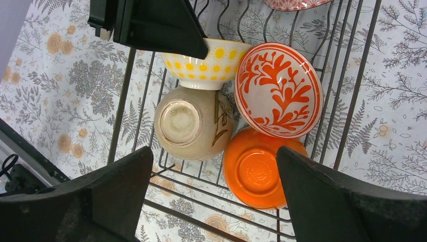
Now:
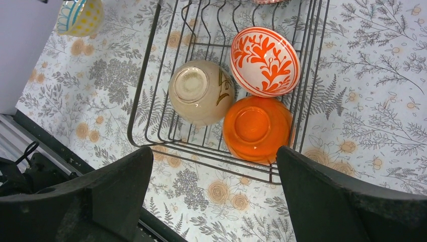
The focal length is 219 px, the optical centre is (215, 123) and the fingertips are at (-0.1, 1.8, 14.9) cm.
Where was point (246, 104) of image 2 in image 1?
[252, 143]
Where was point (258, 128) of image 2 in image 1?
[266, 178]
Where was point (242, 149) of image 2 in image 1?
[246, 199]
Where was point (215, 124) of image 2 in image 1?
[213, 158]
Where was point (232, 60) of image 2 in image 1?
[237, 86]
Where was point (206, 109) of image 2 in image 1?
[199, 151]
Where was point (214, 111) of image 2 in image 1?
[211, 150]
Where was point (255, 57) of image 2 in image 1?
[264, 77]
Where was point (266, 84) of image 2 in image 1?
[277, 113]
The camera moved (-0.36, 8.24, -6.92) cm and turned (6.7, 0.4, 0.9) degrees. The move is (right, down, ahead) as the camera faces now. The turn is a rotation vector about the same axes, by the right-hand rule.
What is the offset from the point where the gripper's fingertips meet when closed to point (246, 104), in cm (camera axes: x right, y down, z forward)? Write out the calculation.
Match in image 1: (252, 143)
Lens distortion: small
Without the rotation = (252, 143) rotated by (-6.7, -0.4, -0.9) degrees = (252, 169)
Parallax in y = 169 - 104 = 65 px
Pixels from centre = 169 - 123 = 46 px
Depth = (focal length · move down - pixels from centre · move ahead) / parallax = (219 · 8.24 - 46 · (-6.92)) / 65 = (1804.56 - (-318.32)) / 65 = 2122.88 / 65 = 32.7 cm
Right of the camera = (x - centre x) · depth / focal length = (246 - 215) · 32.7 / 219 = 4.6 cm
Down from the camera = (y - centre y) · depth / focal length = (104 - 123) · 32.7 / 219 = -2.8 cm
From the fingertips = (right, down, depth) - fingertips = (4.6, -2.8, 32.7) - (-0.1, 1.8, 14.9) = (4.7, -4.6, 17.8) cm
Between the fingers? no
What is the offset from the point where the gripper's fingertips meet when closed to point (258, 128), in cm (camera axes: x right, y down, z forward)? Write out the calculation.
Match in image 1: (266, 178)
Lens distortion: small
Without the rotation = (266, 178) rotated by (-6.7, -0.4, -0.9) degrees = (267, 205)
Parallax in y = 205 - 128 = 77 px
Pixels from centre = 205 - 123 = 82 px
Depth = (focal length · move down - pixels from centre · move ahead) / parallax = (219 · 8.24 - 82 · (-6.92)) / 77 = (1804.56 - (-567.44)) / 77 = 2372 / 77 = 30.8 cm
Right of the camera = (x - centre x) · depth / focal length = (258 - 215) · 30.8 / 219 = 6.0 cm
Down from the camera = (y - centre y) · depth / focal length = (128 - 123) · 30.8 / 219 = 0.7 cm
From the fingertips = (right, down, depth) - fingertips = (6.0, 0.7, 30.8) - (-0.1, 1.8, 14.9) = (6.1, -1.1, 15.9) cm
Between the fingers? no
